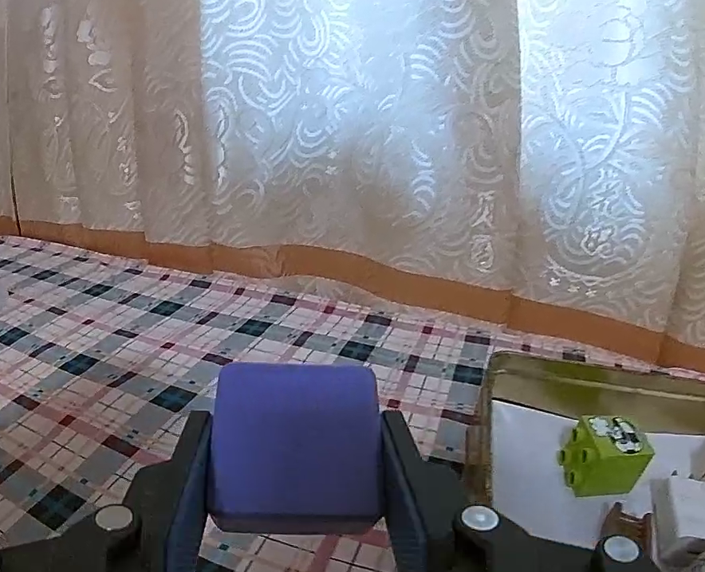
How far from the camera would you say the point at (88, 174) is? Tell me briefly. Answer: Close to 47 centimetres.
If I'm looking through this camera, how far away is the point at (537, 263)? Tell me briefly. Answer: 39 centimetres.
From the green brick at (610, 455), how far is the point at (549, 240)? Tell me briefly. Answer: approx 21 centimetres
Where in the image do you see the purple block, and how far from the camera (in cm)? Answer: (295, 443), 10 centimetres
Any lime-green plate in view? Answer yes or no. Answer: no
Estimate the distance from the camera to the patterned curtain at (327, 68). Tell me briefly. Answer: The camera is 40 centimetres from the patterned curtain at (327, 68).
